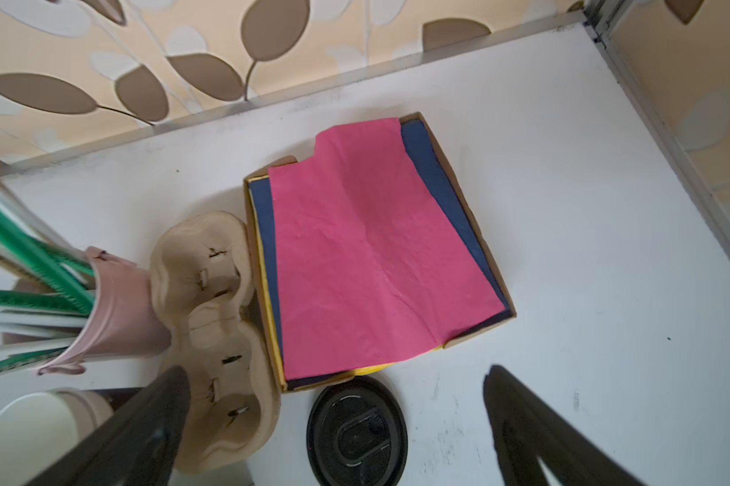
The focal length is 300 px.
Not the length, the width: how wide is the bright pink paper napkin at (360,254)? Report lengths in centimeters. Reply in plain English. roughly 17.5 cm
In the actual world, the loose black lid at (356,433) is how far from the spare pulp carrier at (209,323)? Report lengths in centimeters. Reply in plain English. 16.1 cm or so.
